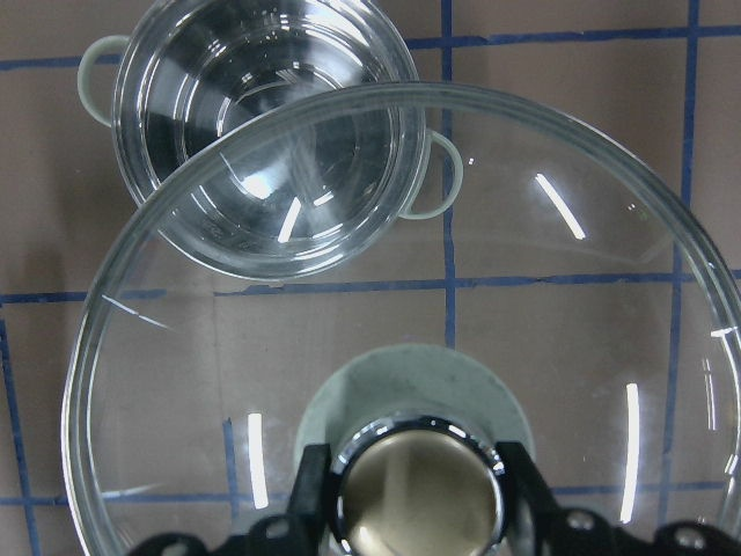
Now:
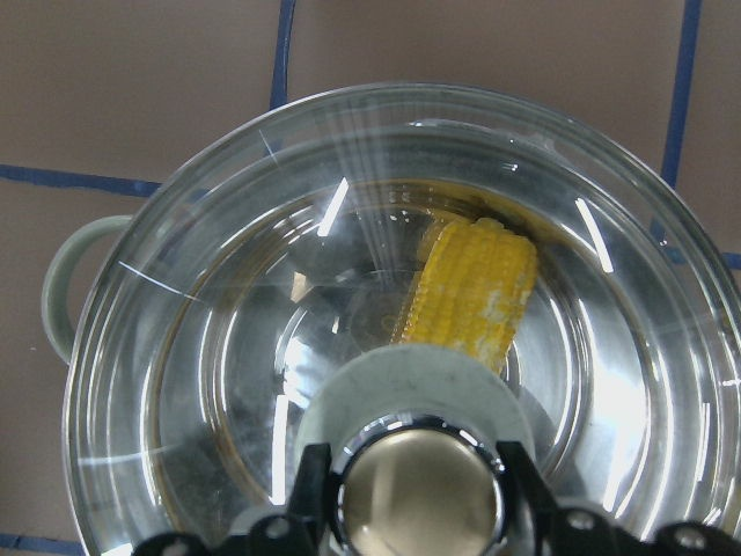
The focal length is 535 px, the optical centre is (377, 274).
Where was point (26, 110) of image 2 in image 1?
[46, 20]
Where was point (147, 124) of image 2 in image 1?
[119, 15]
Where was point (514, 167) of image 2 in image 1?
out of view
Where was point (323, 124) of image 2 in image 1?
out of view
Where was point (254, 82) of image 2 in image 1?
out of view
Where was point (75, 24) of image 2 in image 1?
out of view
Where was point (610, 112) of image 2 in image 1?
out of view
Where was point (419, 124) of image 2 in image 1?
out of view
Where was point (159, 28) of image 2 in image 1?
out of view
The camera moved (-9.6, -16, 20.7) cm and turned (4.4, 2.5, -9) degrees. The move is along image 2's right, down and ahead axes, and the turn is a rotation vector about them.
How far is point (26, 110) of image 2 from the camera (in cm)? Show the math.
In image 1: (46, 20)
Lens distortion: small
With the camera's turn undone = (46, 20) rotated by (-4.4, -2.5, 9) degrees = (67, 13)
Shift in y = 13 - 110 = -97 px
Pixels from centre = 13 - 274 = -261 px
Depth = (focal length · move down - pixels from centre · move ahead) / shift = (535 · (-16) - (-261) · 20.7) / (-97) = (-8560 - (-5402.7)) / (-97) = -3157.3 / (-97) = 32.5 cm
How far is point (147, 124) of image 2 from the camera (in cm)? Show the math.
In image 1: (119, 15)
Lens distortion: small
With the camera's turn undone = (119, 15) rotated by (-4.4, -2.5, 9) degrees = (140, 21)
Shift in y = 21 - 124 = -103 px
Pixels from centre = 21 - 274 = -253 px
Depth = (focal length · move down - pixels from centre · move ahead) / shift = (535 · (-16) - (-253) · 20.7) / (-103) = (-8560 - (-5237.1)) / (-103) = -3322.9 / (-103) = 32.3 cm
